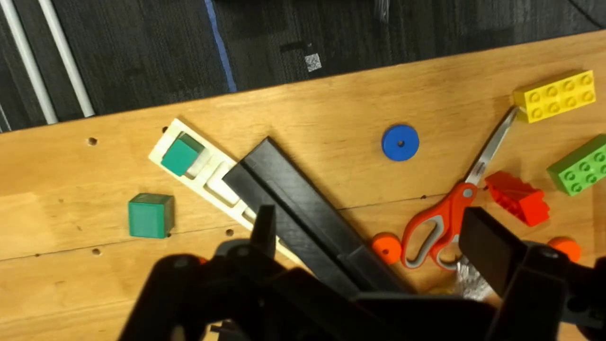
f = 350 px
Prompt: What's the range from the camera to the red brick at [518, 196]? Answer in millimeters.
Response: 329 millimeters

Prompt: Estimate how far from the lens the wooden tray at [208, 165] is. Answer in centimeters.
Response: 36.9 centimeters

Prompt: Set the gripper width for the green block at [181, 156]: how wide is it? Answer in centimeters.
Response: 2.7 centimeters

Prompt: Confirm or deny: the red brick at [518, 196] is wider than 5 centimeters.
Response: nope

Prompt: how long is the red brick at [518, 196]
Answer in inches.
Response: 2.8 inches

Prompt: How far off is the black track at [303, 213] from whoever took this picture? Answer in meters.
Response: 0.369 meters

